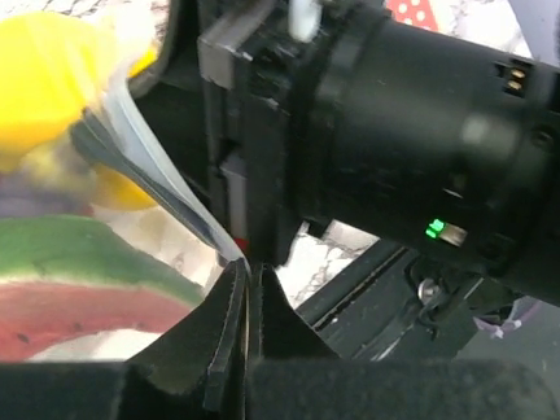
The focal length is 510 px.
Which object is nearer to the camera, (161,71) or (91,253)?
(161,71)

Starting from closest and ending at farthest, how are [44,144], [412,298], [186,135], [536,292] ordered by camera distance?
1. [536,292]
2. [186,135]
3. [44,144]
4. [412,298]

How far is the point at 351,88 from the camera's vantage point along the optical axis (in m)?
0.117

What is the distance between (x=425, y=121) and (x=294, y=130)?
0.029 m

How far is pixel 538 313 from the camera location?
62.5 cm

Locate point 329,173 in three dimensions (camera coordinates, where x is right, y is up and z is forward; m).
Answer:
(0.012, 0.009, 0.124)

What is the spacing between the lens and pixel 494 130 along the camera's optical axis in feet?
0.362

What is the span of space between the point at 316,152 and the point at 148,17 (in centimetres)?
33.8

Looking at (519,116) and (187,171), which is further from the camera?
(187,171)

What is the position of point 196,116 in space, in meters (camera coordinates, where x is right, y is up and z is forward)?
(-0.025, 0.028, 0.149)

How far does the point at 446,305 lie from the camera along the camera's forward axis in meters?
0.538

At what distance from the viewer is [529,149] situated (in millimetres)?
109

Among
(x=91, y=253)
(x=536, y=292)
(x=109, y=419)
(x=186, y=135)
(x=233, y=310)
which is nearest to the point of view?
(x=109, y=419)

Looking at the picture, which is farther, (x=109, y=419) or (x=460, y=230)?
(x=460, y=230)

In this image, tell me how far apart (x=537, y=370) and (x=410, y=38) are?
611 millimetres

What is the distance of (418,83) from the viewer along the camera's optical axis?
115 millimetres

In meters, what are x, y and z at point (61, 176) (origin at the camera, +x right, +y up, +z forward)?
(-0.090, 0.014, 0.208)

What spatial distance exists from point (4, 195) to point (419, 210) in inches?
7.02

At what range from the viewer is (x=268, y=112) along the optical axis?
104 mm

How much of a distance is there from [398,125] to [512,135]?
2.4cm

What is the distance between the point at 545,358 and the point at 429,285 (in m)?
0.221

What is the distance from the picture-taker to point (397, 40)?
0.121m

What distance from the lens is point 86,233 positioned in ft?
0.604
